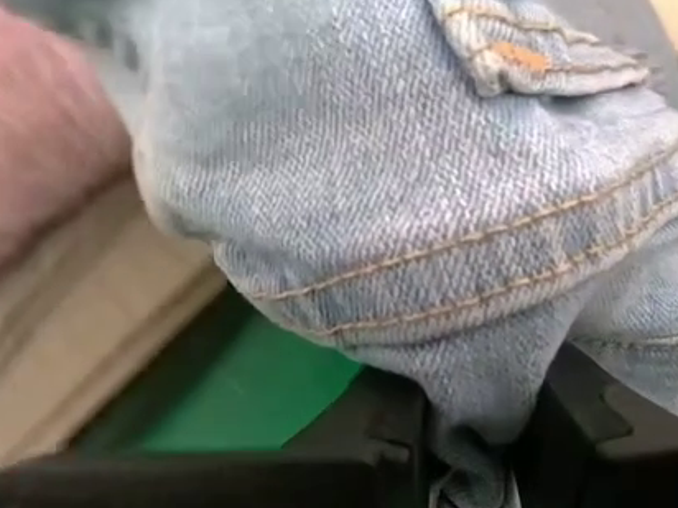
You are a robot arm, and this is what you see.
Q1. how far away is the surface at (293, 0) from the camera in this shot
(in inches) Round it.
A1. Around 3 in.

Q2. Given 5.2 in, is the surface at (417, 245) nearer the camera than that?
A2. Yes.

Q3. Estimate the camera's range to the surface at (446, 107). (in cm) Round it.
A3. Maybe 7 cm.

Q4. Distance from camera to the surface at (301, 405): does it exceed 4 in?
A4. Yes.

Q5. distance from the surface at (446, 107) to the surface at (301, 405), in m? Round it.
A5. approx 0.15 m

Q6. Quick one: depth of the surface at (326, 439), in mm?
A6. Maybe 61 mm.

